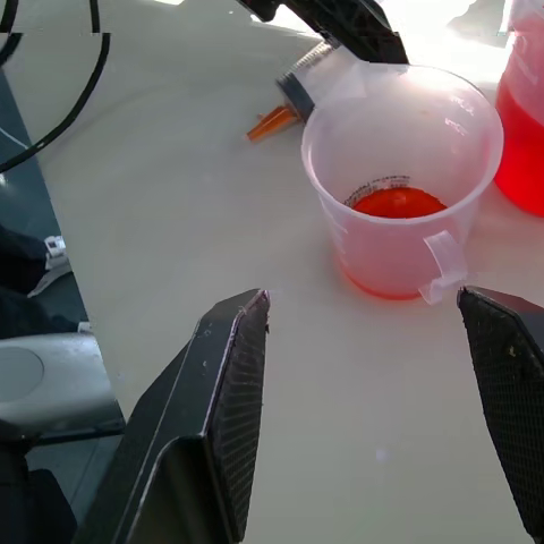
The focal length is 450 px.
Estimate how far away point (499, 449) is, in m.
0.08
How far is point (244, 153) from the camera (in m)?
0.28
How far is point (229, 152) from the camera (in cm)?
28.0
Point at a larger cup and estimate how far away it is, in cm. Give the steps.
Location: (415, 127)
Edges: (360, 287), (425, 67)
Size in the image = √((425 - 360)² + (287 - 67)²) = 229 px
Real size ≈ 10.5 cm
Depth = focal length × real size / size in the image = 450 × 10.5 / 229 = 20.6 cm
